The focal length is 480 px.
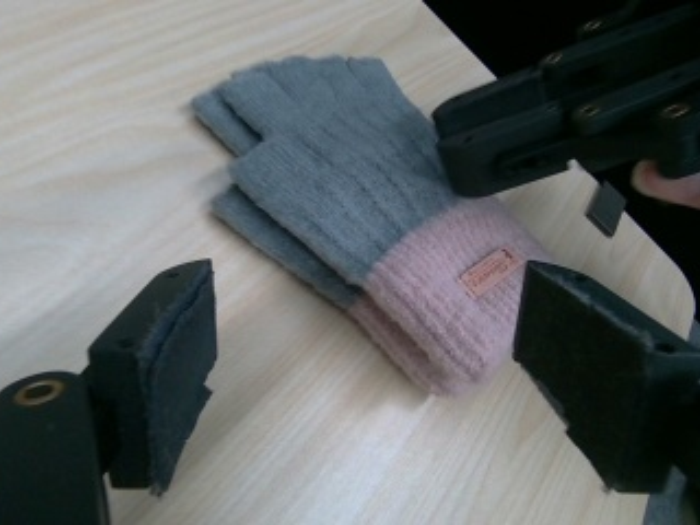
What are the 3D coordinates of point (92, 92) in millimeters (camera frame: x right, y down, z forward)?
(-99, -65, 177)

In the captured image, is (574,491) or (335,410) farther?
(574,491)

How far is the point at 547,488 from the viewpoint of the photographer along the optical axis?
19.4 centimetres

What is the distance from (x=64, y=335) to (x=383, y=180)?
0.127 metres

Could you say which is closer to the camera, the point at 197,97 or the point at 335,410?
the point at 335,410

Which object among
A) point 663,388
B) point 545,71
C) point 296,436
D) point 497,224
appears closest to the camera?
point 663,388

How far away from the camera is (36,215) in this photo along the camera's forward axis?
148 millimetres

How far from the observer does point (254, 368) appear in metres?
0.160

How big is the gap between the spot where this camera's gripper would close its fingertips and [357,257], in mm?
61

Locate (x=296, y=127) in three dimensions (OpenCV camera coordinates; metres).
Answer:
(-0.023, -0.058, 0.205)

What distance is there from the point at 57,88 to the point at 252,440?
14.7cm

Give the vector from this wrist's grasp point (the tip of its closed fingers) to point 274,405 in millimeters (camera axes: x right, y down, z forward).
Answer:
(-29, 40, 44)

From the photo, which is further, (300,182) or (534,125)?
(300,182)

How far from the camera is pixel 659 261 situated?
1.022 feet

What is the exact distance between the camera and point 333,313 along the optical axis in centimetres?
18.4

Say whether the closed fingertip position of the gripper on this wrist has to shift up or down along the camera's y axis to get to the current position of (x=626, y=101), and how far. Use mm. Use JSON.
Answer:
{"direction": "up", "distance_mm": 53}

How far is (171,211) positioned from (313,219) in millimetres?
52

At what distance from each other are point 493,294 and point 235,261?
0.326ft

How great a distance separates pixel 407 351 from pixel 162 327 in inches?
4.49

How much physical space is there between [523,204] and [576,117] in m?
0.134

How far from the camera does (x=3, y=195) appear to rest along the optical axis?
0.480ft

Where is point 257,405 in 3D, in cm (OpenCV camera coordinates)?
(-3.1, 4.7, 15.5)

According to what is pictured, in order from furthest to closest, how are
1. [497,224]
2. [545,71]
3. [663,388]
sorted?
[497,224]
[545,71]
[663,388]

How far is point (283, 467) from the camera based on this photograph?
15.1 cm

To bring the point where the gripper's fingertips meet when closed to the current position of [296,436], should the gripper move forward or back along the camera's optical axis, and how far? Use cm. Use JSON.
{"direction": "forward", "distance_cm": 4.3}

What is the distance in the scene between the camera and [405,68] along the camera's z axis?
0.913 feet

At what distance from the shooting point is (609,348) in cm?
7.7
